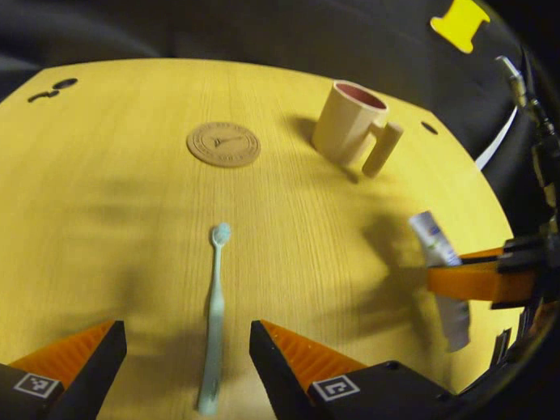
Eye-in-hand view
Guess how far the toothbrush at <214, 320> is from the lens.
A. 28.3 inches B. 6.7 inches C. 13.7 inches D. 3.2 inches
B
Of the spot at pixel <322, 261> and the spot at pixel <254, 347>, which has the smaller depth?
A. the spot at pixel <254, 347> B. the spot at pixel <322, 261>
A
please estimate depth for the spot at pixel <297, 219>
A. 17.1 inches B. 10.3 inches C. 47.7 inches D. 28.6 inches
B
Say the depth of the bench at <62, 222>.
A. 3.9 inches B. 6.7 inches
B
